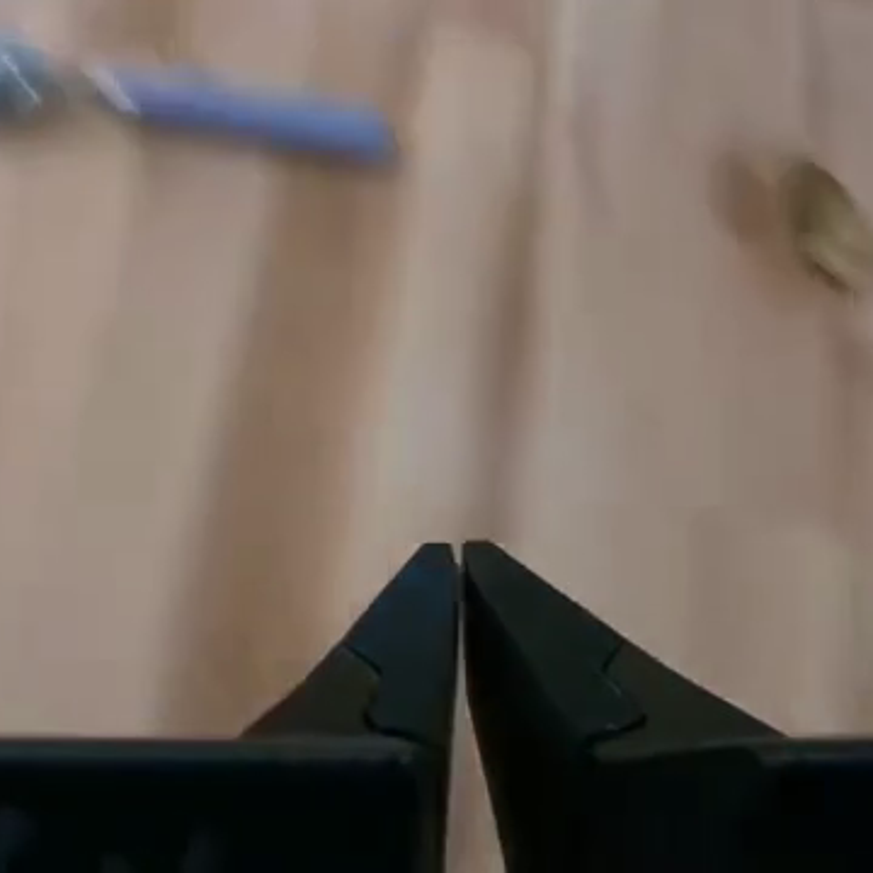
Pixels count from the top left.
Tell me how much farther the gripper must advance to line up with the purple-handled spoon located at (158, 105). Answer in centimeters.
I'd say 18.5 centimeters.

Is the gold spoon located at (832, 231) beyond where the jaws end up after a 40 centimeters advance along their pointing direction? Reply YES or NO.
NO

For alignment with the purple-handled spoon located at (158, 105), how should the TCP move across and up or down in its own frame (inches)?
Shift 3.5 inches left and 2.9 inches up.

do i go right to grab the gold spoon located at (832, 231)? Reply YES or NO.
YES

